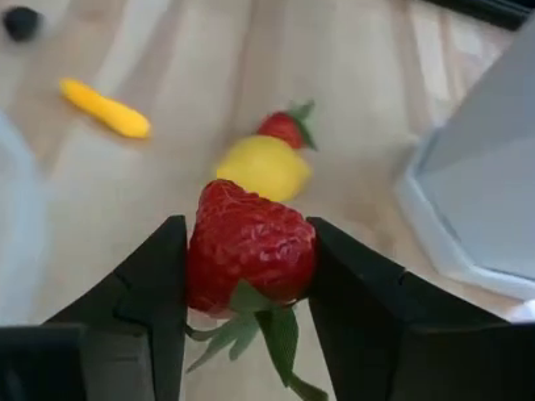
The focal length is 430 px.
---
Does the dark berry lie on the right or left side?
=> left
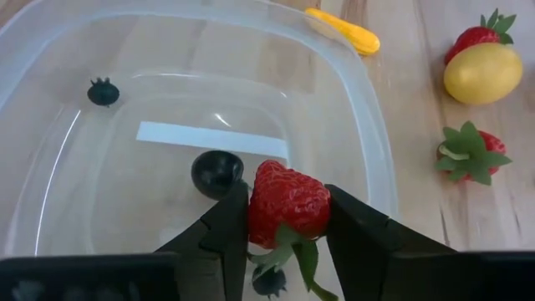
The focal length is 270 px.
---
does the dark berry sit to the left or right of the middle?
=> left
